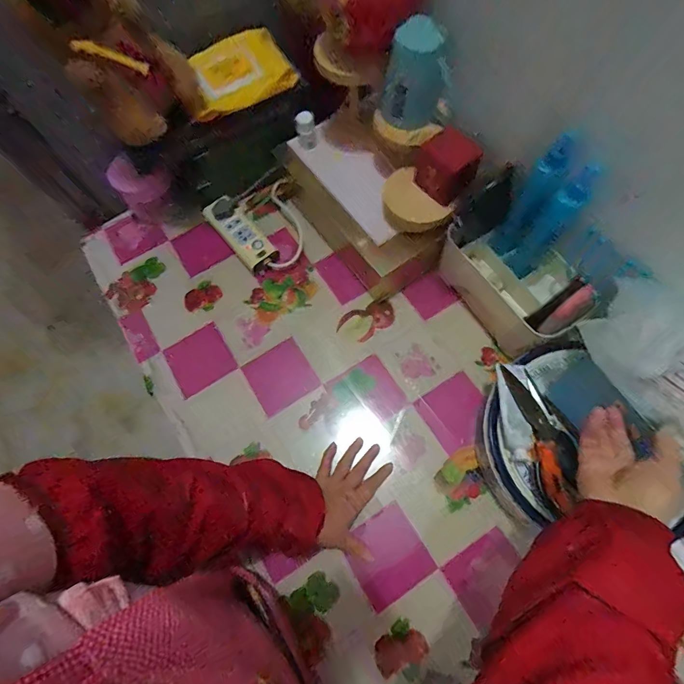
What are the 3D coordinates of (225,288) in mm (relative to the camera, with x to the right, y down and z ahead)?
(-203, -93, 675)

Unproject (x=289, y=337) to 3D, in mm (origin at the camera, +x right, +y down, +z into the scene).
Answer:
(-88, -7, 639)

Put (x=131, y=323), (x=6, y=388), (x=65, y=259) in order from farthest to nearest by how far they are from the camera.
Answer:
(x=131, y=323) → (x=6, y=388) → (x=65, y=259)

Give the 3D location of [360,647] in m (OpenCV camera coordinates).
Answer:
(0.023, 0.381, 0.480)

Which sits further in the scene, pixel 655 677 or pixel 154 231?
pixel 154 231

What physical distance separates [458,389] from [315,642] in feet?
1.26

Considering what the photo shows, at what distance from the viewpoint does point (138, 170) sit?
0.60 m

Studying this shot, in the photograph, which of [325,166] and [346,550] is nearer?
[346,550]

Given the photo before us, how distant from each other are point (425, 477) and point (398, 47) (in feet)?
1.88

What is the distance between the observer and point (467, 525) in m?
0.53

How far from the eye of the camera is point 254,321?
2.139 feet

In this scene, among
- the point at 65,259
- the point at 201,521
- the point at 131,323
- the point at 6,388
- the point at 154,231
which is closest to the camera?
the point at 201,521

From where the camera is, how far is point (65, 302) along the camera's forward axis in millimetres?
527

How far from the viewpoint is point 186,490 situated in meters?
0.35

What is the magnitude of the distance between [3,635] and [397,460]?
45.6 cm

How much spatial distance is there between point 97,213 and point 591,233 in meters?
0.79

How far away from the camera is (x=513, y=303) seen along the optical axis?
1.861ft

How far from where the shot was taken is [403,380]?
0.60 metres

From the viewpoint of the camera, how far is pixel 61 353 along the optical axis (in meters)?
0.56

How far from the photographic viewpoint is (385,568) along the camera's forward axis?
1.701ft

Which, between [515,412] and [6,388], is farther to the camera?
[6,388]

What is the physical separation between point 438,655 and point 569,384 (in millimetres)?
371

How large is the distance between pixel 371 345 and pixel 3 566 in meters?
0.50
